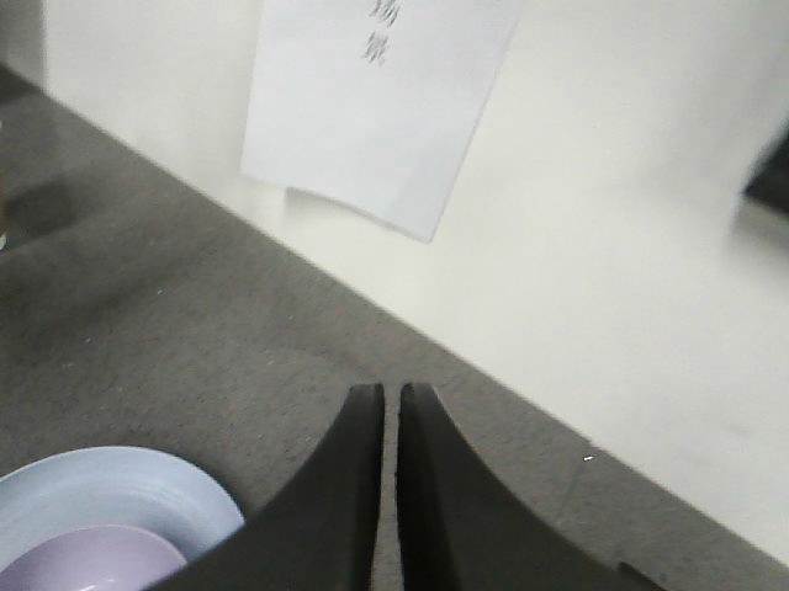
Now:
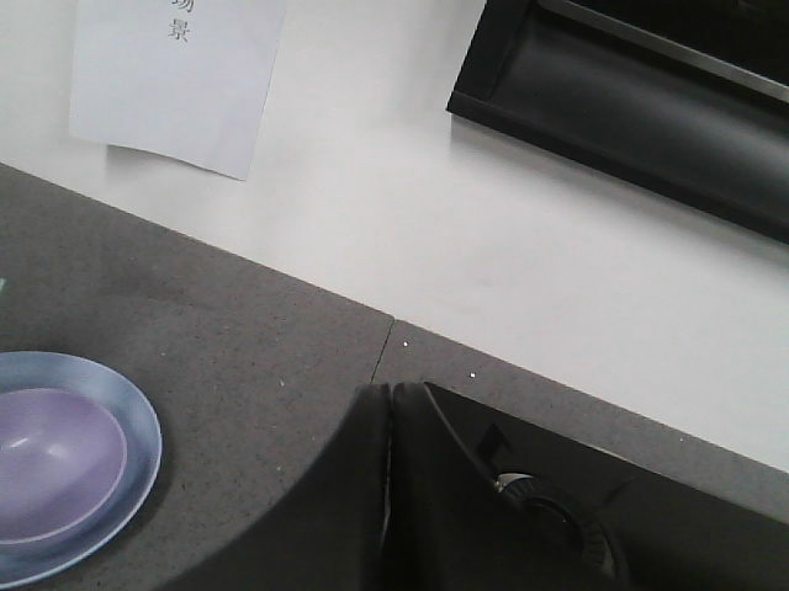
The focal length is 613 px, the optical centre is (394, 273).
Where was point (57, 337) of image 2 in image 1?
[187, 418]
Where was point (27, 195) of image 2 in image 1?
[202, 225]
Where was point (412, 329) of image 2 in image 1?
[615, 467]
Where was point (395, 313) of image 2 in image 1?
[593, 437]
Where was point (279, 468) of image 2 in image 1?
out of view
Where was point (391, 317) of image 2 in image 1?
[587, 442]
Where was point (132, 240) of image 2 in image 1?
[296, 293]
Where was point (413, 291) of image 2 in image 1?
[626, 420]
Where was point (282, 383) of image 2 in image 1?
hidden
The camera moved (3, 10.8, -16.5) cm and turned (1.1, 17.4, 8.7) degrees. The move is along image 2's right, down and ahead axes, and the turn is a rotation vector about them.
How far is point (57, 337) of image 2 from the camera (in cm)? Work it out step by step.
In image 1: (187, 418)
Lens distortion: small
Corrected for the turn = (187, 418) rotated by (-1.1, -17.4, -8.7) degrees = (-22, 506)
Parallax in y = 506 - 337 = 169 px
Pixels from centre = 506 - 273 = 233 px
Depth = (focal length · move down - pixels from centre · move ahead) / parallax = (613 · 10.8 - 233 · (-16.5)) / 169 = (6620.4 - (-3844.5)) / 169 = 10464.9 / 169 = 61.9 cm
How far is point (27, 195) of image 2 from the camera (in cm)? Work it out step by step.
In image 1: (202, 225)
Lens distortion: small
Corrected for the turn = (202, 225) rotated by (-1.1, -17.4, -8.7) degrees = (-36, 280)
Parallax in y = 280 - 195 = 85 px
Pixels from centre = 280 - 273 = 7 px
Depth = (focal length · move down - pixels from centre · move ahead) / parallax = (613 · 10.8 - 7 · (-16.5)) / 85 = (6620.4 - (-115.5)) / 85 = 6735.9 / 85 = 79.2 cm
